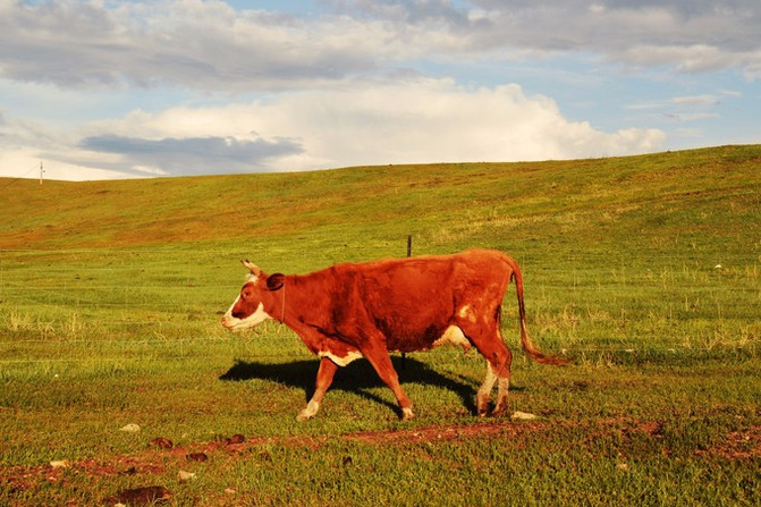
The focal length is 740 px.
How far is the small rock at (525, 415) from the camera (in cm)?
934.4
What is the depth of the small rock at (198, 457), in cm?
775.0
